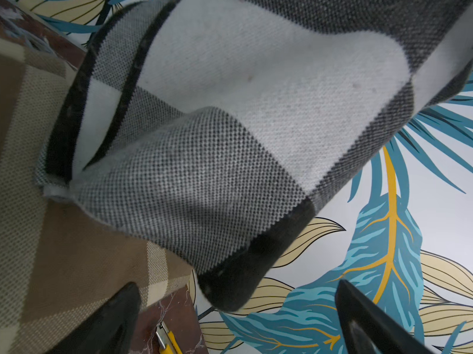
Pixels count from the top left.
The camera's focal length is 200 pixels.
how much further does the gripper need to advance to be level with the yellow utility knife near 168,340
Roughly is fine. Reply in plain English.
For the fingertips to be even with the yellow utility knife near 168,340, the arm must advance 10cm.
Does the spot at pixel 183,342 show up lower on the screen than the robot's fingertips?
Yes.
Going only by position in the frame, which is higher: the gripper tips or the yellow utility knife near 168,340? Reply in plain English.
The gripper tips are higher in the frame.
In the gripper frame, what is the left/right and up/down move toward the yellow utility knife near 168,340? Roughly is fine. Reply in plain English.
For the TCP to aim directly at the yellow utility knife near 168,340, the required in-plane correction is 10cm to the left and 26cm down.
